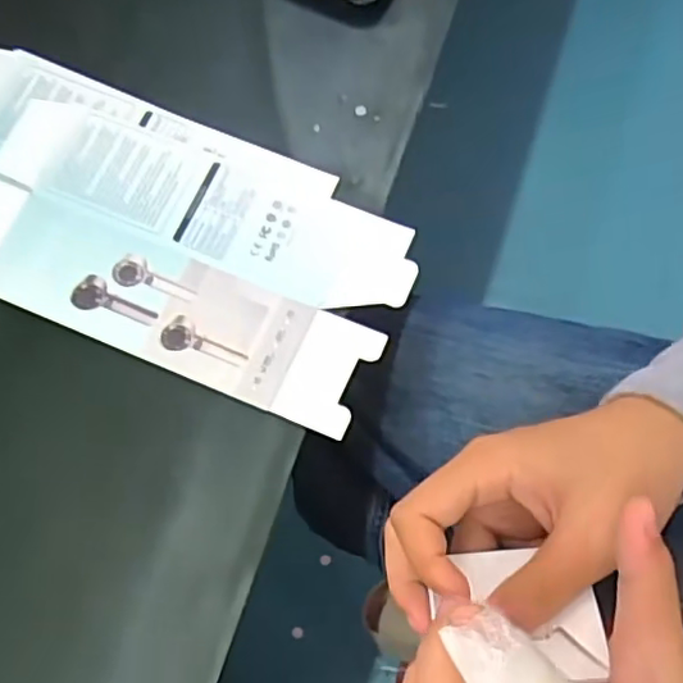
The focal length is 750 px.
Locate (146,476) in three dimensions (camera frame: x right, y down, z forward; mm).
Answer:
(-91, 63, 344)

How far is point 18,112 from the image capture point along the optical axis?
0.42m

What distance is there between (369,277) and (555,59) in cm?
136.3

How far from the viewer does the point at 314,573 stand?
1015 millimetres

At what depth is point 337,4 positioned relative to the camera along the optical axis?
45.0 cm

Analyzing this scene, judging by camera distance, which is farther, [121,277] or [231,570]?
[121,277]

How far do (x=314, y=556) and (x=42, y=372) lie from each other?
28.65 inches

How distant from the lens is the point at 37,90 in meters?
0.43

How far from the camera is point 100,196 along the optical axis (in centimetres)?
40.0

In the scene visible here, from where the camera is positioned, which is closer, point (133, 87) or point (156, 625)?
point (156, 625)

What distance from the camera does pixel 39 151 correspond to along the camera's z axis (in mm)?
409

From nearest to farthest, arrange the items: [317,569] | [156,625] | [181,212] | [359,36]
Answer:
1. [156,625]
2. [181,212]
3. [359,36]
4. [317,569]

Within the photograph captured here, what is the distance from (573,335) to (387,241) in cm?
20.7

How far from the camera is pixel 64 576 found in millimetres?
326

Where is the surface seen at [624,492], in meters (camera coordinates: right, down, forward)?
(0.101, 0.054, 0.262)

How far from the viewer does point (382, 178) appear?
1.342ft

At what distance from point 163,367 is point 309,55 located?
195mm

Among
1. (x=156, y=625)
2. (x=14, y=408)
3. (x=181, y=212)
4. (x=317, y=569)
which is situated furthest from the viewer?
(x=317, y=569)

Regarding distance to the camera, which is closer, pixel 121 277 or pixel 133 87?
pixel 121 277

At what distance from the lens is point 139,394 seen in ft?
1.17

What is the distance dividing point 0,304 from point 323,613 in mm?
756

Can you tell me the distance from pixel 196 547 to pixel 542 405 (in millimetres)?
268

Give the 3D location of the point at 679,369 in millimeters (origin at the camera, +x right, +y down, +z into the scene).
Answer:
(131, 12, 292)
